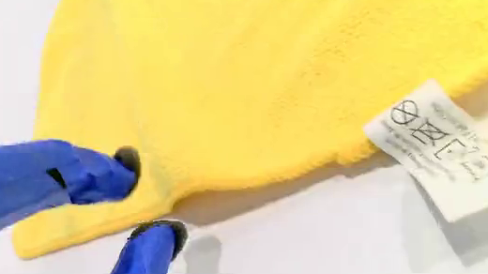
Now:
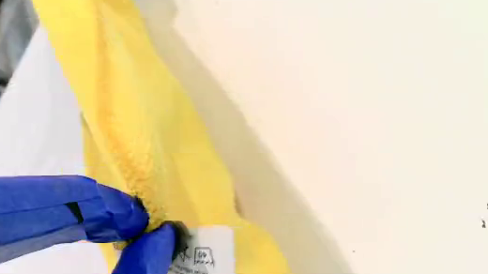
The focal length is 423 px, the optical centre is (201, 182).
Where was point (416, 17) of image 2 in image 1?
out of view
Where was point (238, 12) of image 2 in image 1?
out of view
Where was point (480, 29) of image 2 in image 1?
out of view
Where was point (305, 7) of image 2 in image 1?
out of view
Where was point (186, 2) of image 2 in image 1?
out of view
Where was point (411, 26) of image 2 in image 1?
out of view
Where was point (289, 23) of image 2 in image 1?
out of view
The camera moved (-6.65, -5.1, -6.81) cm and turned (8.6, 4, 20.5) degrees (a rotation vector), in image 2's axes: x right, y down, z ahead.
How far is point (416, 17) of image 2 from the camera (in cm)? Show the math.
In image 1: out of view, so can't triangulate
Estimated depth ≈ 21.2 cm
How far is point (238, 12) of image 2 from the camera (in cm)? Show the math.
In image 1: out of view, so can't triangulate
Estimated depth ≈ 27.7 cm
